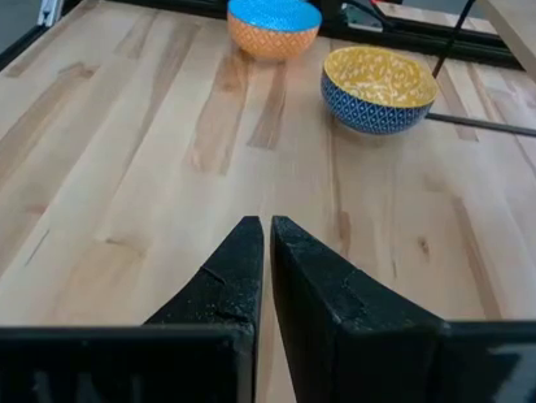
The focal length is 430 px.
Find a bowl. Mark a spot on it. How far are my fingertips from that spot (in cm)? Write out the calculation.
Where the fingertips would meet: pixel (274, 240), depth ≈ 10.9 cm
Bowl: pixel (283, 38), depth ≈ 49.5 cm
Forward = object depth - fingertip depth = 49.5 - 10.9 = 38.6 cm
Right of the fingertips ≈ 4.8 cm
Down from the fingertips ≈ -17.0 cm
Distance = sqrt(forward^2 + right^2 + down^2) = sqrt(38.6^2 + 4.8^2 + (-17.0)^2) = 42.4 cm
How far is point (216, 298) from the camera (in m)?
0.065
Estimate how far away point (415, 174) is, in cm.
41.3
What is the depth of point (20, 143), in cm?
38.2
